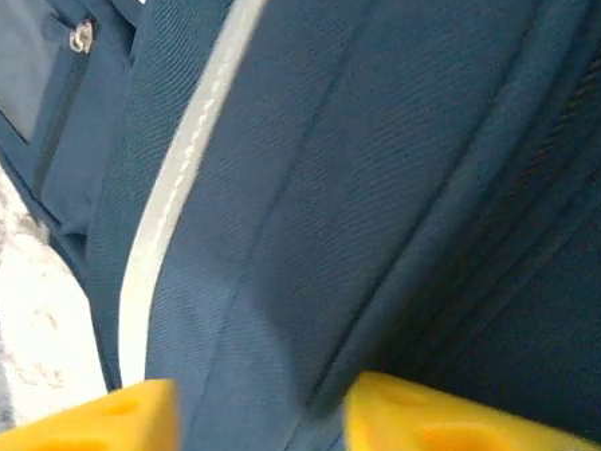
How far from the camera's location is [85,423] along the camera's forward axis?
73 millimetres

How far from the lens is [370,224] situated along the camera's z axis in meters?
0.083

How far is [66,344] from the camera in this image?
430 millimetres

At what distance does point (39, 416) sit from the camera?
1.627 feet

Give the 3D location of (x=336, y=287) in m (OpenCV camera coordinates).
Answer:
(0.006, 0.011, 0.091)

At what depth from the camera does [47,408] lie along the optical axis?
18.94 inches

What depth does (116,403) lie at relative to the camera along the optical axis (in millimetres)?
80

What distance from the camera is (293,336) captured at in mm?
99

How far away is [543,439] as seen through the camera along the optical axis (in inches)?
2.79

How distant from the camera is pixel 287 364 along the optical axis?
100 millimetres

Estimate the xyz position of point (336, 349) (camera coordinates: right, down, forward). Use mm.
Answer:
(6, 21, 93)
